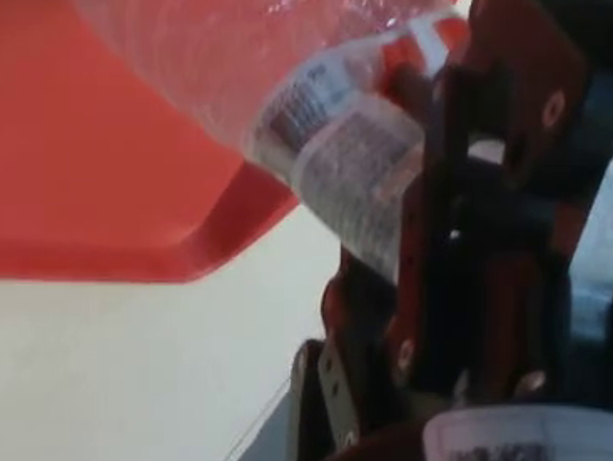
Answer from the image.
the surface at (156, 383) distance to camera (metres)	0.56
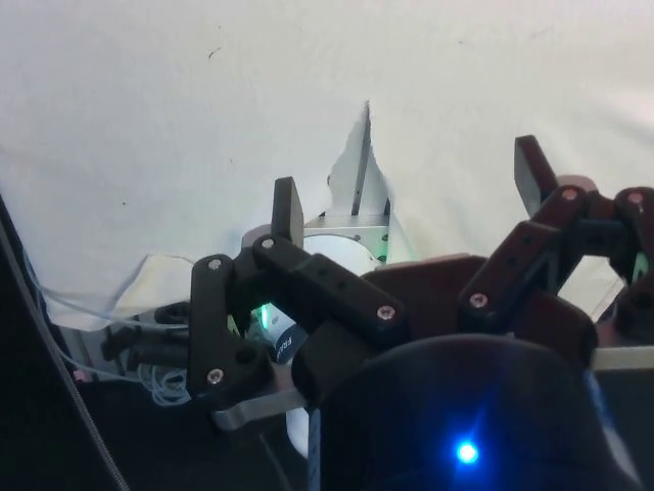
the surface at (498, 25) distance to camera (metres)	0.57
